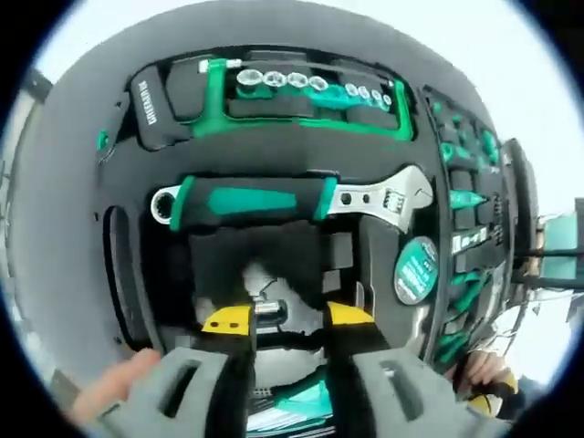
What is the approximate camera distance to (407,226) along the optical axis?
4.77 inches

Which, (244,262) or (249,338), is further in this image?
(244,262)

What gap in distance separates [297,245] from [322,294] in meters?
0.033

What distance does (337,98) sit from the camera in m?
0.113

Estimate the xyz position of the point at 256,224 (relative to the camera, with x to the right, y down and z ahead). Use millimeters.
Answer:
(-20, 3, 99)

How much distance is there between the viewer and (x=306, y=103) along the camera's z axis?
108mm

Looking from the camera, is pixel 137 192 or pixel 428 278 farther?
pixel 428 278

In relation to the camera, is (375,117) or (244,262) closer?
(244,262)

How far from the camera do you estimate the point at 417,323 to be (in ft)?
0.398

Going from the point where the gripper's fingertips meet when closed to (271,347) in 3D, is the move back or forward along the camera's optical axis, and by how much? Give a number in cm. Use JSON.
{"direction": "back", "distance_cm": 2.8}

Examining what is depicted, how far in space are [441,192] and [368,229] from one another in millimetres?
90

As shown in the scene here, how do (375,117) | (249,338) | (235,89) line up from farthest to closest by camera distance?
(375,117), (235,89), (249,338)

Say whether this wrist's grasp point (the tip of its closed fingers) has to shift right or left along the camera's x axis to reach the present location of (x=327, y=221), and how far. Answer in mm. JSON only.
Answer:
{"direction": "right", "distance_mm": 20}

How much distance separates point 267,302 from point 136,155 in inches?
4.69

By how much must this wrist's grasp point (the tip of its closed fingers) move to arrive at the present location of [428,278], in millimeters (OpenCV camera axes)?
(110, -2, 0)

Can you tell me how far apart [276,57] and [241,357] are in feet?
0.597

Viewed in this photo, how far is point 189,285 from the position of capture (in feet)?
0.297

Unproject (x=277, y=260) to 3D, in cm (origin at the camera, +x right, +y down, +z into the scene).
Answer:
(-1.0, 2.2, 10.2)

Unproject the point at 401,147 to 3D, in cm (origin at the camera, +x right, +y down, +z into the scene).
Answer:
(8.2, -5.5, 12.6)

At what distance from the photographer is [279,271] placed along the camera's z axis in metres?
0.102

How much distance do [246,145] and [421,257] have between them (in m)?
0.144

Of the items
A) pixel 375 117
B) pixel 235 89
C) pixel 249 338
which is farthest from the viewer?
pixel 375 117

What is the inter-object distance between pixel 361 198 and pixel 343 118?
2.25 inches

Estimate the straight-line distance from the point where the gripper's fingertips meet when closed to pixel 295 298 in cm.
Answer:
2.2

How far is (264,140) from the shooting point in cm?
10.3

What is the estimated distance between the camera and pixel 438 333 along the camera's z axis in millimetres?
128

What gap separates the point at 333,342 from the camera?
0.071 metres
